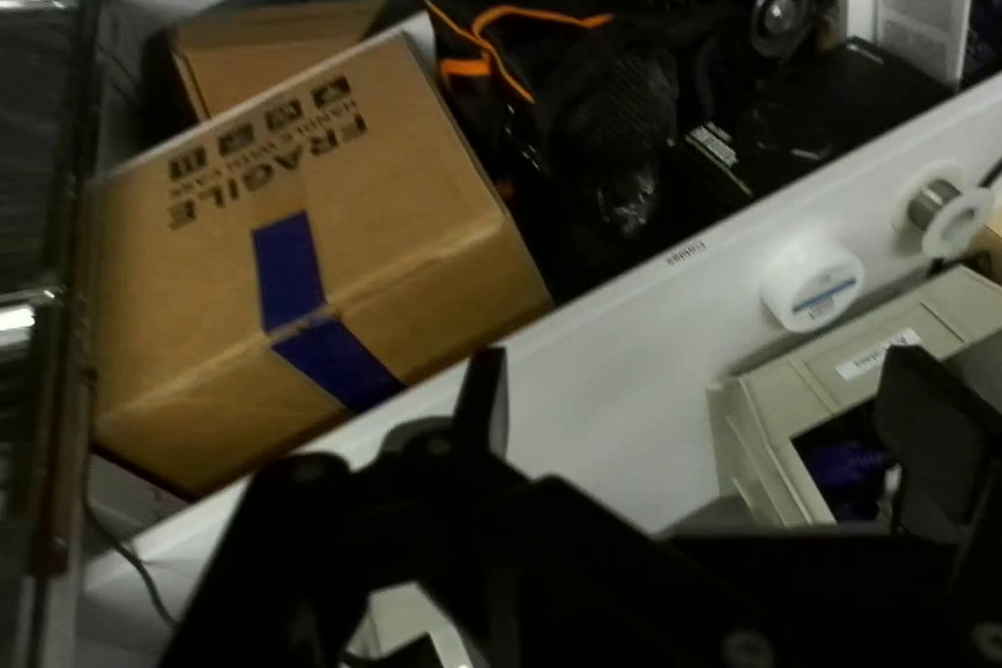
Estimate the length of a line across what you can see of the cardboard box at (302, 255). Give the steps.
Physical size ≈ 30.7 cm
Endpoints: (96, 365), (479, 162)
Size in pixels = √((479 - 96)² + (365 - 162)²) = 433 px
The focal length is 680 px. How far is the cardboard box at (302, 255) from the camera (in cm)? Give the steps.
Distance = focal length × physical size / size in pixels = 680 × 30.7 / 433 = 48.2 cm
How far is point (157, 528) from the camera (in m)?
0.409
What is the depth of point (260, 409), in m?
0.488
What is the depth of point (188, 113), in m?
0.727
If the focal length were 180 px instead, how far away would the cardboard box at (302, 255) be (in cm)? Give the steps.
Distance = focal length × physical size / size in pixels = 180 × 30.7 / 433 = 12.8 cm
